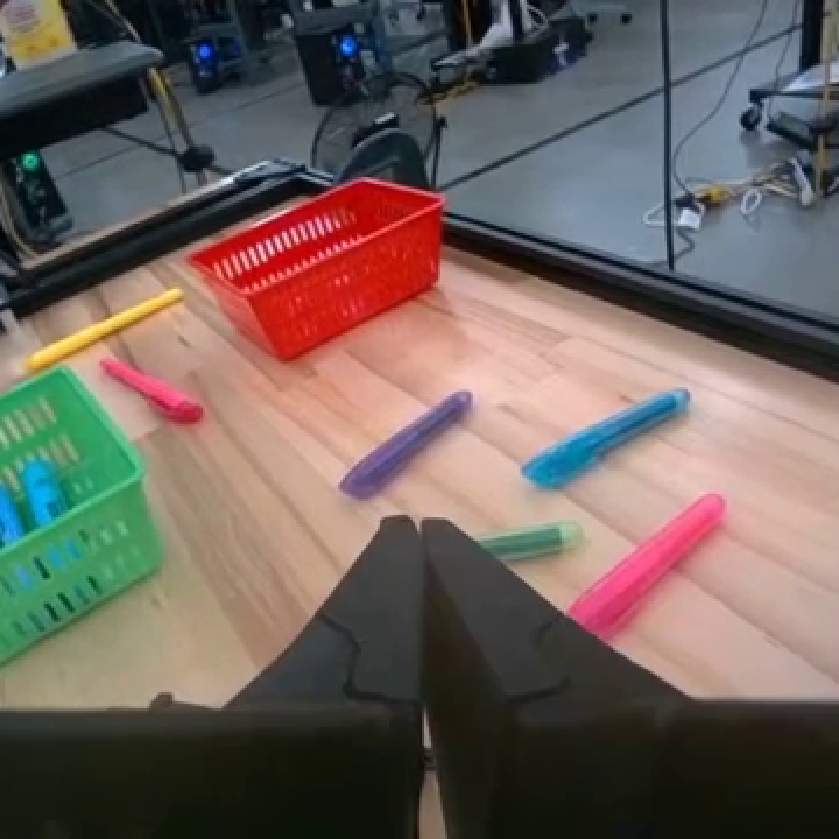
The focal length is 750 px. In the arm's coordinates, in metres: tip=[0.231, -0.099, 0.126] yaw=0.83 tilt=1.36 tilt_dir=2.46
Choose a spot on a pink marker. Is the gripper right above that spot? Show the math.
Pink marker: at (602, 609)
Where the gripper would land: below the image
Error right in the image ~ 0.045 m
Error up in the image ~ 0.102 m
Image right, in the arm's axes = (cos(yaw), sin(yaw)) = (cos(0.83), sin(0.83)) = (0.675, 0.738)
Image up, in the arm's axes = (-sin(yaw), cos(yaw)) = (-0.738, 0.675)
Move = error right * image right + error up * image up = 0.045 * (0.675, 0.738) + 0.102 * (-0.738, 0.675) = (-0.045, 0.102) m
Goal = tip + move = (0.231, -0.099) + (-0.045, 0.102) = (0.186, 0.003) m
Distance to move = sqrt((-0.045)**2 + 0.102**2) = 0.111 m
Lined up (within 0.02 m)? 0.111 >= 0.02, so no
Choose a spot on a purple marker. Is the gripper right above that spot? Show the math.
Purple marker: at (369, 476)
Where the gripper would land: below the image
Error right in the image ~ -0.035 m
Error up in the image ~ 0.204 m
Image right, in the arm's axes = (cos(yaw), sin(yaw)) = (cos(0.83), sin(0.83)) = (0.675, 0.738)
Image up, in the arm's axes = (-sin(yaw), cos(yaw)) = (-0.738, 0.675)
Move = error right * image right + error up * image up = -0.035 * (0.675, 0.738) + 0.204 * (-0.738, 0.675) = (-0.174, 0.112) m
Goal = tip + move = (0.231, -0.099) + (-0.174, 0.112) = (0.057, 0.013) m
Distance to move = sqrt((-0.174)**2 + 0.112**2) = 0.207 m
Lined up (within 0.02 m)? 0.207 >= 0.02, so no
